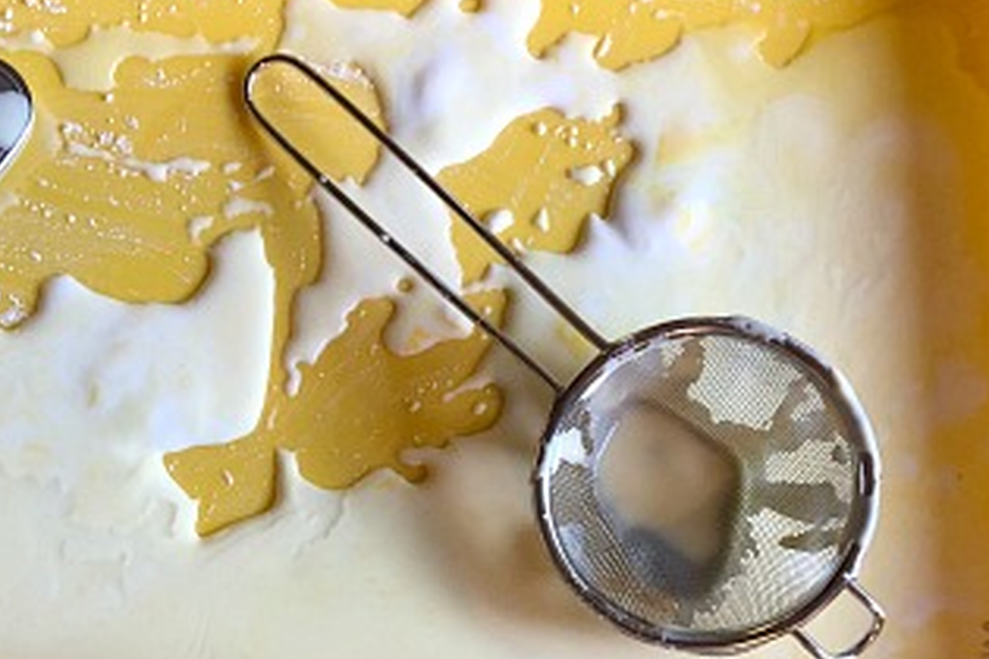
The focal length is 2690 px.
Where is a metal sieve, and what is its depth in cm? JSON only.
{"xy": [676, 456], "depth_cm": 51.5}
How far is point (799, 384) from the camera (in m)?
0.509
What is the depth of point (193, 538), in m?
0.515
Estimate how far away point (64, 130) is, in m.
0.520
